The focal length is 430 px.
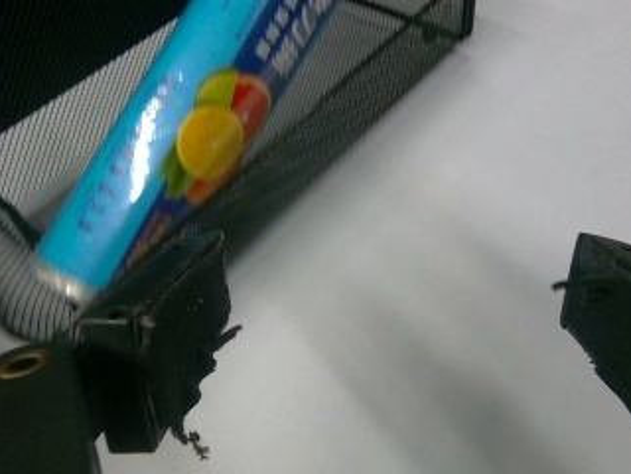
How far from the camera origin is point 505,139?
0.249 metres

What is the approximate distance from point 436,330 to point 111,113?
305 mm

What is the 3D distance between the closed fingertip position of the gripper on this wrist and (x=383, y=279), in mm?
116

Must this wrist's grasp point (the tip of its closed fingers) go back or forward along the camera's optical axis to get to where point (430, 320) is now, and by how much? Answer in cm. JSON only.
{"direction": "forward", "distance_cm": 9.5}

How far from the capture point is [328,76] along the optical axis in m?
0.315

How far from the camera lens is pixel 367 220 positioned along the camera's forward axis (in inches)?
9.65

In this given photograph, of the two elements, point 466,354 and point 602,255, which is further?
point 466,354

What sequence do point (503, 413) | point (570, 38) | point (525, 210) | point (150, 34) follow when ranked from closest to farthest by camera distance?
1. point (503, 413)
2. point (525, 210)
3. point (570, 38)
4. point (150, 34)

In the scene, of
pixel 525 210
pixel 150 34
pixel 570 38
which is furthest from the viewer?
pixel 150 34

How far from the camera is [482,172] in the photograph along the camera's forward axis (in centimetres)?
24.1

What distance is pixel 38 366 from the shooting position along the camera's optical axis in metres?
0.063

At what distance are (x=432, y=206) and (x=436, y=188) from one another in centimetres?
1.2

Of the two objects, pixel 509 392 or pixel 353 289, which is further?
pixel 353 289

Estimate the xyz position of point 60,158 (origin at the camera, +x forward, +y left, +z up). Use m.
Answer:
(0.343, 0.193, 0.059)

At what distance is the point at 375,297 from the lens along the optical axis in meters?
0.220

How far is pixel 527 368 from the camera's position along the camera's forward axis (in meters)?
0.184

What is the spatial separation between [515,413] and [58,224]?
21.7 cm

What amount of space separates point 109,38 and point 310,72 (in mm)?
184

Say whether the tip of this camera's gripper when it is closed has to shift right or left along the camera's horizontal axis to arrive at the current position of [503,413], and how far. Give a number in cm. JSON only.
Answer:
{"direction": "right", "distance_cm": 6.3}

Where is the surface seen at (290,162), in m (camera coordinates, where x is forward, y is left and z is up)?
(0.235, 0.013, 0.040)

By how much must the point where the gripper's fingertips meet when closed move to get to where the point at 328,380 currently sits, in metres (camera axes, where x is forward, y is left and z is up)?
(0.095, 0.012, -0.062)

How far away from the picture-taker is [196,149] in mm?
197

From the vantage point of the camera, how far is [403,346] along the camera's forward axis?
20.4 cm

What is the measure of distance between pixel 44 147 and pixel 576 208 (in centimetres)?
38.0

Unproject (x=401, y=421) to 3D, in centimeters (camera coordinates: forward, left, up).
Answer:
(18.8, -3.9, -8.2)

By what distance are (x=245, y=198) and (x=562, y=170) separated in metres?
0.175
